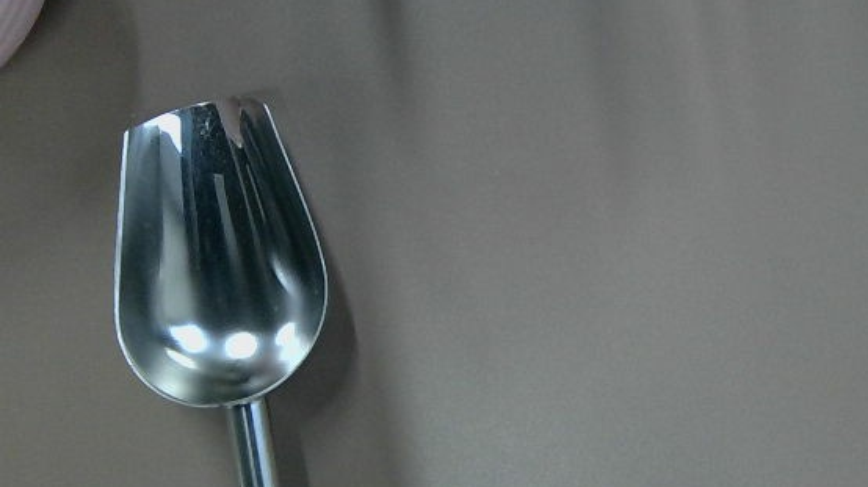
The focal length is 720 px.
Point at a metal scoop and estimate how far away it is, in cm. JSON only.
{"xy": [221, 279], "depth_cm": 33.3}
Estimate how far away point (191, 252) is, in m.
0.33
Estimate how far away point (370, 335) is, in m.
0.37
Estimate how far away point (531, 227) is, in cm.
36.3
